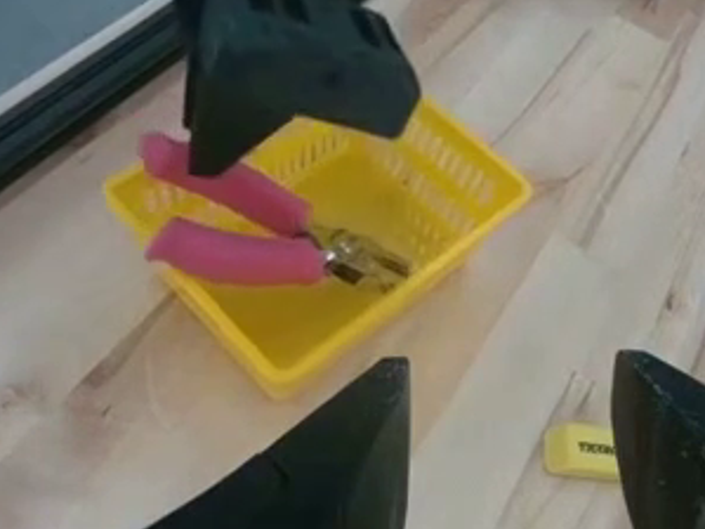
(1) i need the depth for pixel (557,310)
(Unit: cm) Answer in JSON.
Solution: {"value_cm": 38.2}
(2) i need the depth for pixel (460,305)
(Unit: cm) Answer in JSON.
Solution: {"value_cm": 37.7}
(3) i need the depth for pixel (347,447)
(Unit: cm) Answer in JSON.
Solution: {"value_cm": 7.5}
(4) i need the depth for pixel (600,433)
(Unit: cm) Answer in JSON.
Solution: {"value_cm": 33.5}
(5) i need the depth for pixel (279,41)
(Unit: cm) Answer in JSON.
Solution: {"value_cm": 19.6}
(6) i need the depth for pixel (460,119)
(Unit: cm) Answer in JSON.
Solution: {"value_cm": 45.2}
